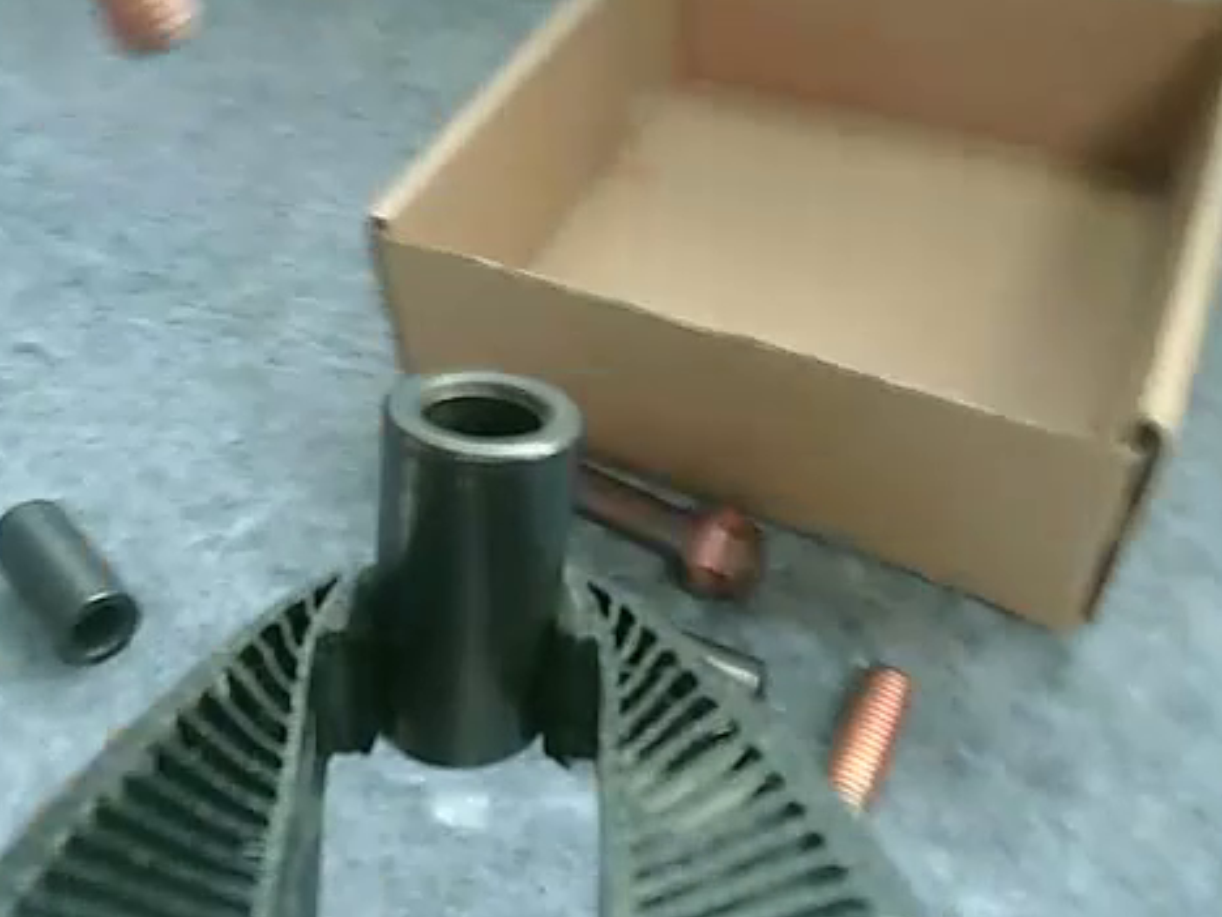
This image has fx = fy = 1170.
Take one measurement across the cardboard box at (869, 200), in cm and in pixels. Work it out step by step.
Physical span ≈ 15.6 cm
Edges: (507, 64), (1201, 325)
Span in pixels = √((1201 - 507)² + (325 - 64)²) = 741 px
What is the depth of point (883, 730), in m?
0.203
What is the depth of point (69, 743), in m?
0.222
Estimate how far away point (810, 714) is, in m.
0.213
